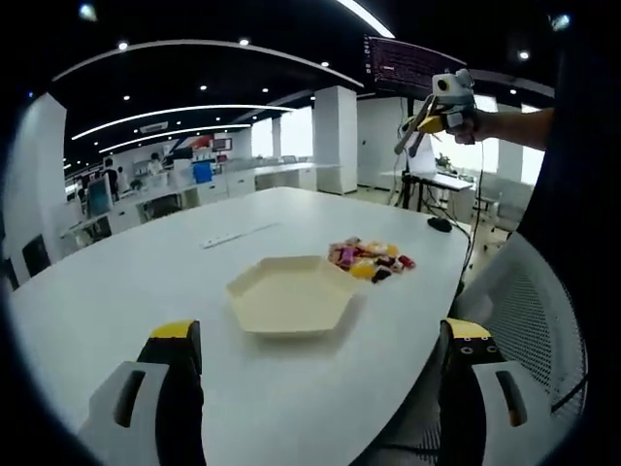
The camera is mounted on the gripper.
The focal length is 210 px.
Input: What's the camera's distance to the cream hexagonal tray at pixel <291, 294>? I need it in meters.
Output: About 0.346 meters from the camera.
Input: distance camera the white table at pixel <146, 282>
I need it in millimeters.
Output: Its depth is about 356 millimeters.
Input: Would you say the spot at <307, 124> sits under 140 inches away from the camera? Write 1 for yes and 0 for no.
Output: 0
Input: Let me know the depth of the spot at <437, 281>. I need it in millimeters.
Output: Roughly 364 millimeters.
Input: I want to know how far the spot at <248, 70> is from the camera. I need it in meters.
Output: Depth: 2.822 meters.
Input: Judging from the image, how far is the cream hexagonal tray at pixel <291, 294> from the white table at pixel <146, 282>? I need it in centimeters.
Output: They're about 37.1 centimeters apart.
